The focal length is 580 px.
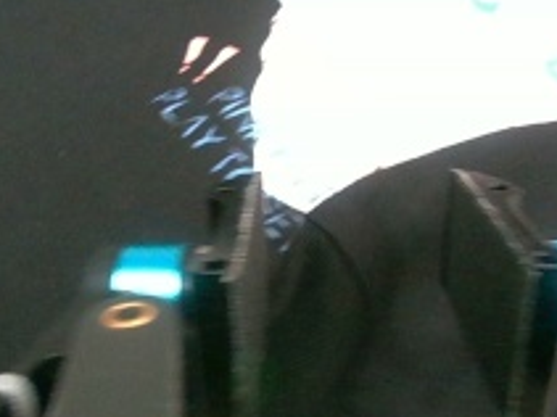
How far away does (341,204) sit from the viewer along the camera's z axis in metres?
0.175

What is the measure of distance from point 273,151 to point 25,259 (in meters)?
0.082

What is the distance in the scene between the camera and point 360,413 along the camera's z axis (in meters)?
0.138

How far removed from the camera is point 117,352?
0.212 feet

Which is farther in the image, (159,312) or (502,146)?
(502,146)

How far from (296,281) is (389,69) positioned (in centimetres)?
9.4

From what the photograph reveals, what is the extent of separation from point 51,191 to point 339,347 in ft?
0.335

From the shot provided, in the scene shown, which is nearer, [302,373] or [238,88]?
[302,373]

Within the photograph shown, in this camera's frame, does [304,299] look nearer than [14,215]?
Yes

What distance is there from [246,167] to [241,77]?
0.139 ft

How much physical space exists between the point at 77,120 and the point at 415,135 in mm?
115

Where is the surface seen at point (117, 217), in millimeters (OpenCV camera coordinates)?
(-48, 3, 175)

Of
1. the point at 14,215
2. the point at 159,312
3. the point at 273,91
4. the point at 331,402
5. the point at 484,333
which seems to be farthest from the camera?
the point at 273,91

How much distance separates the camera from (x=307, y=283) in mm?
159

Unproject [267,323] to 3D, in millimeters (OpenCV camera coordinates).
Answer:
(-3, 31, 152)

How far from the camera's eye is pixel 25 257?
16.9 centimetres

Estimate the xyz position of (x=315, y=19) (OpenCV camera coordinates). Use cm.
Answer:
(1.5, -7.4, 22.8)

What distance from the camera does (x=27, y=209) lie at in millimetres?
178

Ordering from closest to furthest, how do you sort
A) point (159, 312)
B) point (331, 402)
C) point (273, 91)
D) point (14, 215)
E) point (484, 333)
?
point (159, 312), point (484, 333), point (331, 402), point (14, 215), point (273, 91)

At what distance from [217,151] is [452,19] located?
0.111m

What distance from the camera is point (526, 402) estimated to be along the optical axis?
3.27 inches

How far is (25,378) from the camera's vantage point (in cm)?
6.7

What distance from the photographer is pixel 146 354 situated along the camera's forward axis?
0.064 m
